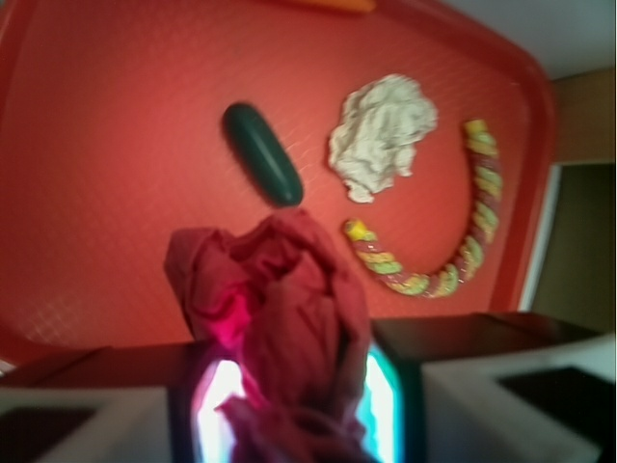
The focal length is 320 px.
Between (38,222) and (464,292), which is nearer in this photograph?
(38,222)

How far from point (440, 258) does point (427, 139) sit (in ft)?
0.30

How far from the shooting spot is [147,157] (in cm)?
18.9

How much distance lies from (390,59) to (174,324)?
0.755 ft

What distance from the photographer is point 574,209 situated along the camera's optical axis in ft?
0.85

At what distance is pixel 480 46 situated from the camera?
0.22 meters

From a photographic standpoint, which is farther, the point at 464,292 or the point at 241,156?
the point at 464,292

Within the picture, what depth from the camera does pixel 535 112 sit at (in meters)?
0.25

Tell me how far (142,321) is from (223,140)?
0.13 metres

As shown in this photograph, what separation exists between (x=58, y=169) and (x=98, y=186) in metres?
0.03

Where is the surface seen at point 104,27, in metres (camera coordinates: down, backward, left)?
(-0.121, -0.172, 0.110)

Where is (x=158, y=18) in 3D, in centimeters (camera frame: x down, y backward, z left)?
(-12.8, -17.7, 7.9)

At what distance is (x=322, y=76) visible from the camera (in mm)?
204

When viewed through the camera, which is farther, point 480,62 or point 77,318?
point 480,62

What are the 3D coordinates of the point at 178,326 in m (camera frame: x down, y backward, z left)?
(0.059, -0.206, 0.075)

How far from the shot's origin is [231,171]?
20.0cm

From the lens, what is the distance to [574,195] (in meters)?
0.26

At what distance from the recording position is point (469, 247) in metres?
0.24

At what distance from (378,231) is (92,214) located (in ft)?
0.61

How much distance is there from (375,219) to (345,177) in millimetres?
40

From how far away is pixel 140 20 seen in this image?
17.5 centimetres
